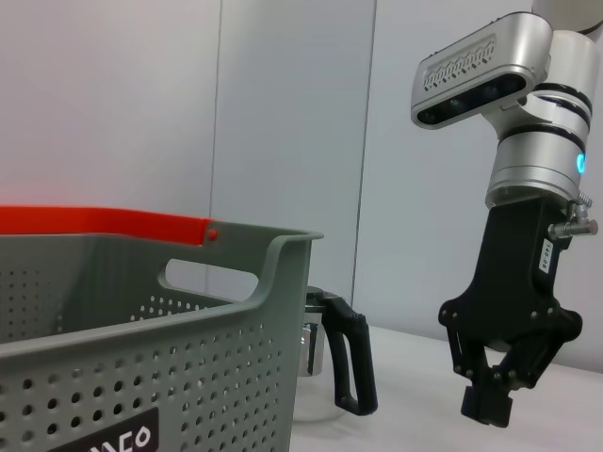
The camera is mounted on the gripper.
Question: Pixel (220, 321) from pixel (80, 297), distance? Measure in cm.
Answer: roughly 25.3cm

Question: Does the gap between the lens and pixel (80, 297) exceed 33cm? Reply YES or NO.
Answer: YES

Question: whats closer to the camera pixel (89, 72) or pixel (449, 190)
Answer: pixel (89, 72)

